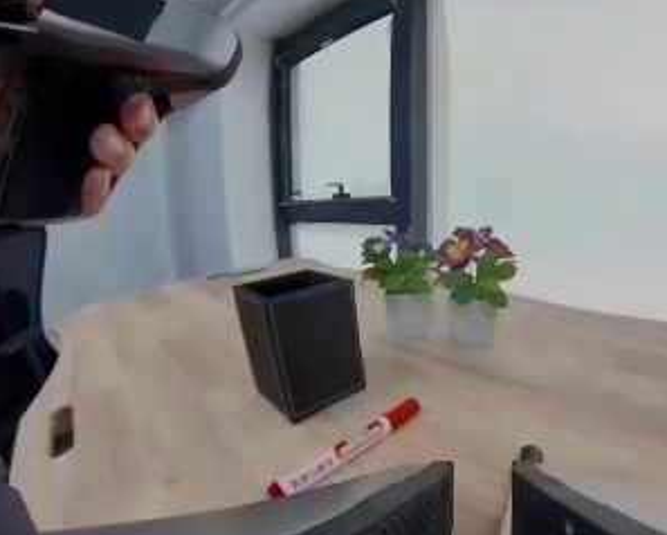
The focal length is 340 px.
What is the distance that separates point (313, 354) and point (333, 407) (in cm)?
6.0

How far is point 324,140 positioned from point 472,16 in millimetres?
829

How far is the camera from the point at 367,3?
1179mm

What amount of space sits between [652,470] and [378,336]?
1.219 feet

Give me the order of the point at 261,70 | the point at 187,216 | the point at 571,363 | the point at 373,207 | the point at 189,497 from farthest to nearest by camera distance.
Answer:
the point at 187,216
the point at 261,70
the point at 373,207
the point at 571,363
the point at 189,497

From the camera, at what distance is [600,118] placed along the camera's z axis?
639 mm

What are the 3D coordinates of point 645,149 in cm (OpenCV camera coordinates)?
(70.7, -31.6, 55.7)

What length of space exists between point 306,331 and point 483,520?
0.20 m

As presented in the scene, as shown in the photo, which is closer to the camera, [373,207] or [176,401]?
[176,401]

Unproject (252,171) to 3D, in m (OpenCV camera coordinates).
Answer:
(-0.411, -0.467, 1.763)

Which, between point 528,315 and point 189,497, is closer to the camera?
point 189,497

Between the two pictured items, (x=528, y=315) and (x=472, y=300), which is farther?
(x=528, y=315)

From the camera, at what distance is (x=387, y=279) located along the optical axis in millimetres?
400

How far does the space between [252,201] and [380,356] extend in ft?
4.96

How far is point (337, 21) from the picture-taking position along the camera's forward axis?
1.33m

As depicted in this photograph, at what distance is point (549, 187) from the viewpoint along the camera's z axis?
78.8cm

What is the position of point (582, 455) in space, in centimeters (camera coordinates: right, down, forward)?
(17.2, 14.1, 17.8)

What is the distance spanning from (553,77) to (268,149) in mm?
1388

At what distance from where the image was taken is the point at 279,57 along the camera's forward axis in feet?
5.56

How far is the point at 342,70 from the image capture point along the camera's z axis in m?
1.39

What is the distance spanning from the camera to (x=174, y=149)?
2199 millimetres

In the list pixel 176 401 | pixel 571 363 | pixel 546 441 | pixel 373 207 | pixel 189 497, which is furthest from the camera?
pixel 373 207

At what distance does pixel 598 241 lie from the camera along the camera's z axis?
689 mm
